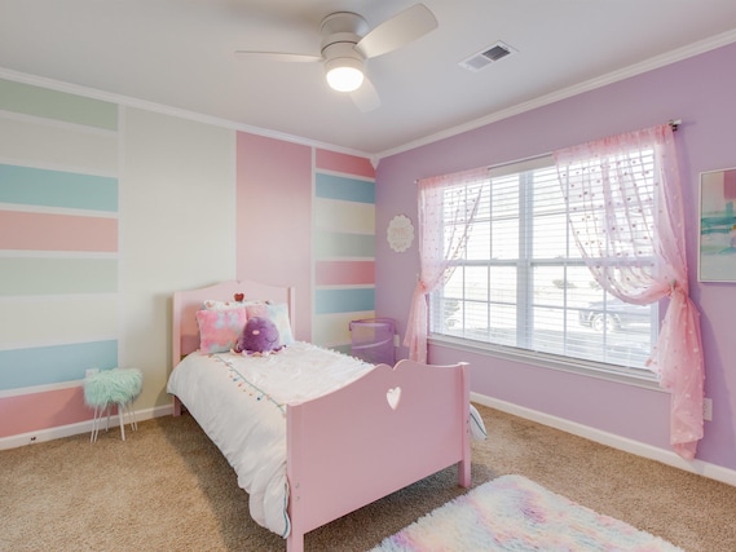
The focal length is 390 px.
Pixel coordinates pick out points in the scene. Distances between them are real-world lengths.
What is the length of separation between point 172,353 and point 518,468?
2.67 metres

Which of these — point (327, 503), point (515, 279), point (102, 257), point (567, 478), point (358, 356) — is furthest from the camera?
point (358, 356)

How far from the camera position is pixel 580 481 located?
2289mm

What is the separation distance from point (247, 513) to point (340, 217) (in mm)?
2971

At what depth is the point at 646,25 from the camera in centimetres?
216

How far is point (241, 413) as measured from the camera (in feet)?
6.49

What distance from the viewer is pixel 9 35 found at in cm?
212

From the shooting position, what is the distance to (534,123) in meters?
3.13

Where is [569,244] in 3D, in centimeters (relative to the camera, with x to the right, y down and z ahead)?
(151, -23, 298)

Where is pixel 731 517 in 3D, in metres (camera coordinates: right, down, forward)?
(1.79, 1.19, 1.99)

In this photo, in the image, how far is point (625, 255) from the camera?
265cm

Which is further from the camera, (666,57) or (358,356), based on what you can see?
(358,356)

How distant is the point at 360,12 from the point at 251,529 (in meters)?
2.59

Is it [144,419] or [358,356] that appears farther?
[358,356]

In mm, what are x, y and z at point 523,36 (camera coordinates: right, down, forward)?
(871, -1350, 2233)

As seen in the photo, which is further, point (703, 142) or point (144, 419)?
point (144, 419)

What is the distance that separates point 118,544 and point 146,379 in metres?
1.56

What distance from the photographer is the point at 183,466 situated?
2.34 meters

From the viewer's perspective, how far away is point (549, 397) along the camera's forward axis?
3.09 m

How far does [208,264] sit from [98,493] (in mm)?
1825

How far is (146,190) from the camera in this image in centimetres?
302

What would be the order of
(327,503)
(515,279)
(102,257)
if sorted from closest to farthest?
(327,503) < (102,257) < (515,279)

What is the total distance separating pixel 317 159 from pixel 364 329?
1.85 m
